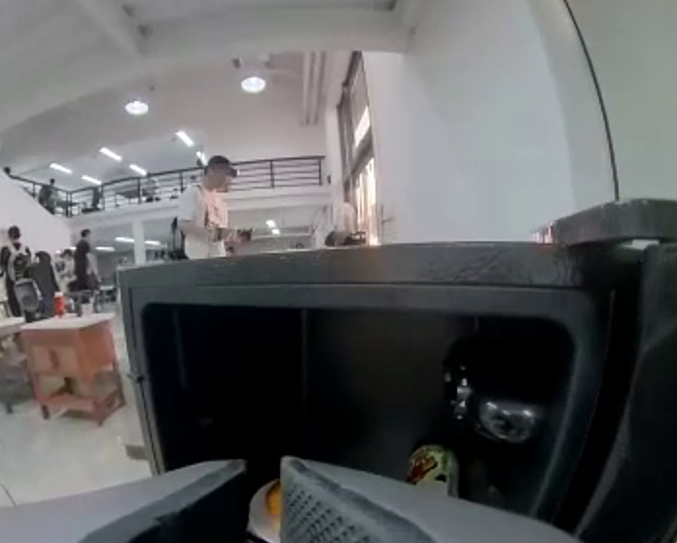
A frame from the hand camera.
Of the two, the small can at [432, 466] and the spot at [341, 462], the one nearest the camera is the small can at [432, 466].
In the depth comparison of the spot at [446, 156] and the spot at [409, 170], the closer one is the spot at [446, 156].
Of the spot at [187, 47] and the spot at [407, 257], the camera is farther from the spot at [187, 47].
